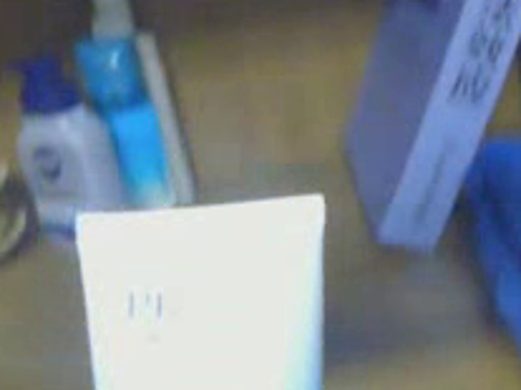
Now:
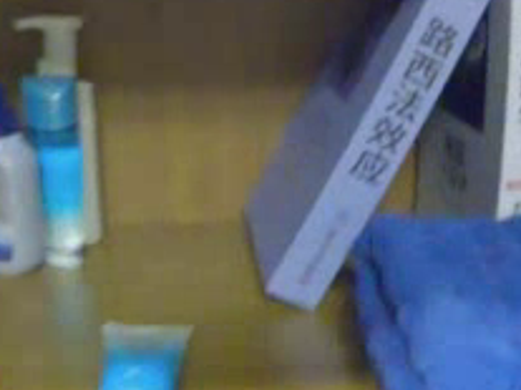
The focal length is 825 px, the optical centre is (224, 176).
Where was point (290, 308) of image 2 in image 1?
[406, 255]
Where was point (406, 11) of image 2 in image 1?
out of view
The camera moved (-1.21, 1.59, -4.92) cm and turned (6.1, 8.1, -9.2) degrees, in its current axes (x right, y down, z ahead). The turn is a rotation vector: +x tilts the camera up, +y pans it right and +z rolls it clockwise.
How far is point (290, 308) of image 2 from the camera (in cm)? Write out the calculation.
Match in image 1: (406, 255)
Lens distortion: too large to triangulate
Depth ~ 48.2 cm
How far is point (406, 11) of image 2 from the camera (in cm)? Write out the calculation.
Match in image 1: out of view, so can't triangulate
Depth ~ 45.9 cm
